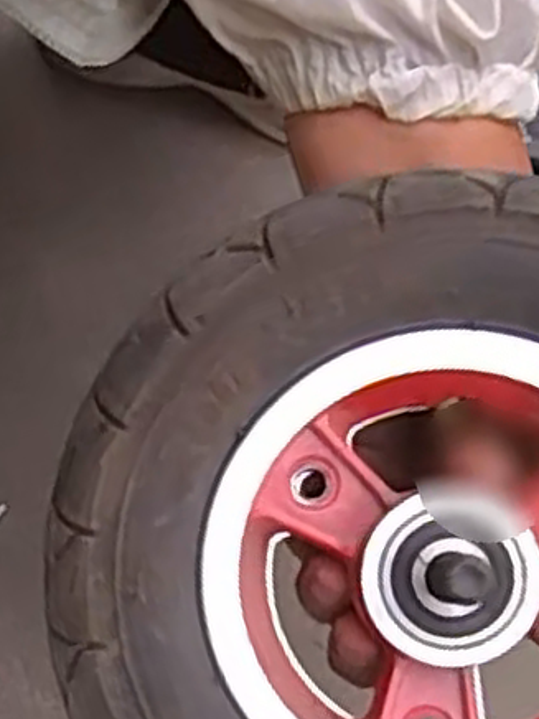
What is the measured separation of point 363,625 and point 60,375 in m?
0.370

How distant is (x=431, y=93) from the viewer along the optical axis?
0.335m

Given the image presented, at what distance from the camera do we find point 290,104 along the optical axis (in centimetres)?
35.7

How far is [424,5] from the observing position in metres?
0.326

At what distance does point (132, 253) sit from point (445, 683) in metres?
0.432

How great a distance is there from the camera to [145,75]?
2.259ft

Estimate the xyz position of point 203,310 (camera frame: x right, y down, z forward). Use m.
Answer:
(-0.015, -0.010, 0.249)

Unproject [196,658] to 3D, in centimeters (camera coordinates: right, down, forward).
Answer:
(-1.6, 6.6, 23.6)

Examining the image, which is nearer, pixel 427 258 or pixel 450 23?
pixel 427 258

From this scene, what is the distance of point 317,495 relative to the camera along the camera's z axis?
252 mm

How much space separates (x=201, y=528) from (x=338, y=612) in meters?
0.042

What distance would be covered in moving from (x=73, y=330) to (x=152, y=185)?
0.346 ft

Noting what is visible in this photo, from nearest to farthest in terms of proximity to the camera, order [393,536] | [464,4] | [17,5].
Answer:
[393,536] < [17,5] < [464,4]

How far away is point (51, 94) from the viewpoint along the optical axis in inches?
26.83

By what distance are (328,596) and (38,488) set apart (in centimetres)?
33.2

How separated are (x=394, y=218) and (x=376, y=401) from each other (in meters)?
0.040

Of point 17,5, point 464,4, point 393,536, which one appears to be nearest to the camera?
point 393,536

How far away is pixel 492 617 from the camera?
230 millimetres

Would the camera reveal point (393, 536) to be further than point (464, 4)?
No

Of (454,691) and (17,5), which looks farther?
(17,5)

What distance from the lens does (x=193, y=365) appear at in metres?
0.245

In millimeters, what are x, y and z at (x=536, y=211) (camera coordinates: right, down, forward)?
(56, -30, 249)

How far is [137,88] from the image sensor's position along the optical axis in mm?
689
